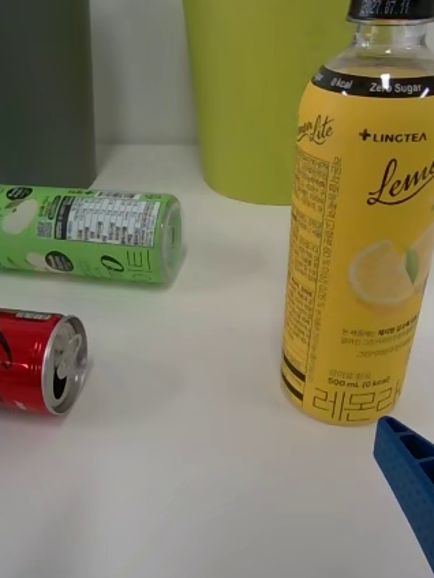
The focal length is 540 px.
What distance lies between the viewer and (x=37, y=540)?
226 mm

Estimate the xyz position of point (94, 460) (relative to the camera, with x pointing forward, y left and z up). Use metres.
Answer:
(0.262, 0.061, -0.085)

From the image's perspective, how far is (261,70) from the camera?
436mm

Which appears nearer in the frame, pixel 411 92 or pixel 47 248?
pixel 411 92

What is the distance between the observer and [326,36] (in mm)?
419

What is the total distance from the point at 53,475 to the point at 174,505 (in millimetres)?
61

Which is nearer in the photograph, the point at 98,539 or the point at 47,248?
the point at 98,539

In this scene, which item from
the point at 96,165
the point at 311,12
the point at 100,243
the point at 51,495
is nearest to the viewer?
the point at 51,495

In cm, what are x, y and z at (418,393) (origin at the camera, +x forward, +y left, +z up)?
(30.1, -11.0, -5.7)

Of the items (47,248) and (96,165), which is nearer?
(47,248)

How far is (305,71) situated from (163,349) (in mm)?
257

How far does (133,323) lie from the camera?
0.355 metres

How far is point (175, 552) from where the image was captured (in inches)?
8.78

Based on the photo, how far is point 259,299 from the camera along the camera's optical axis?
0.378m

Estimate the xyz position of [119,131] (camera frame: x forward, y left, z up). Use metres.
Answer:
(0.669, 0.124, 0.200)

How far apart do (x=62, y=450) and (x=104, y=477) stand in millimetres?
29

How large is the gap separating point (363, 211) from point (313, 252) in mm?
30

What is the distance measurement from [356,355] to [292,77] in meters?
0.274

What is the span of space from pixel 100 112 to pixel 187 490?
533 millimetres

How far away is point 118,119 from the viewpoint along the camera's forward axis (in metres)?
0.660

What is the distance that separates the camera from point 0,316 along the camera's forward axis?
0.894 feet

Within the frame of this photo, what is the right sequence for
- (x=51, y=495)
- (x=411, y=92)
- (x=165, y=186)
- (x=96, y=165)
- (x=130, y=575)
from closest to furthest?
(x=411, y=92), (x=130, y=575), (x=51, y=495), (x=165, y=186), (x=96, y=165)

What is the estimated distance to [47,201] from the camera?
373 millimetres
